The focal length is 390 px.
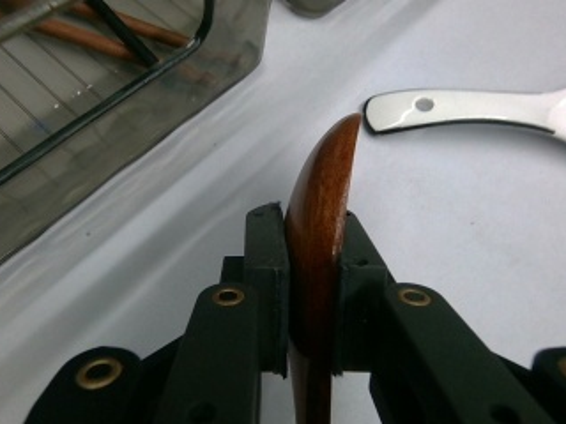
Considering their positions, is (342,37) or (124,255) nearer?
(124,255)

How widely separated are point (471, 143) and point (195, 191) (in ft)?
0.347

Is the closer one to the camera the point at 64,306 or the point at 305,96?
the point at 64,306

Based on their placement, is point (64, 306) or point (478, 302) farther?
point (478, 302)

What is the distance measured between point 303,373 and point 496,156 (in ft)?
0.391

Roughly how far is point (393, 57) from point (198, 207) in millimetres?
104

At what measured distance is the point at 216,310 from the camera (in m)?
0.066

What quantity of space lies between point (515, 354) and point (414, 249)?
1.69 inches

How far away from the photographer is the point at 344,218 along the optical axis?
0.082 meters

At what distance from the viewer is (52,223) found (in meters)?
0.111

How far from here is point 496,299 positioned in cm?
12.7

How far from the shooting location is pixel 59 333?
10.2 centimetres

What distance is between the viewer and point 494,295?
0.128 metres

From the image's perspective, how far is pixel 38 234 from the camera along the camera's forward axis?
0.109 metres

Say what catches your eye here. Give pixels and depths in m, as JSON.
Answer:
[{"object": "white ceramic spoon", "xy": [508, 110], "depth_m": 0.142}, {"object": "wooden spoon", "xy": [319, 212], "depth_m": 0.081}]

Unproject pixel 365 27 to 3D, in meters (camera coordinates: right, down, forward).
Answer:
(0.035, -0.080, 0.166)

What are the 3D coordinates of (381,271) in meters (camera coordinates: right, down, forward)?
(0.019, 0.011, 0.074)

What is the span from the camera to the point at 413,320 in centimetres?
6.4
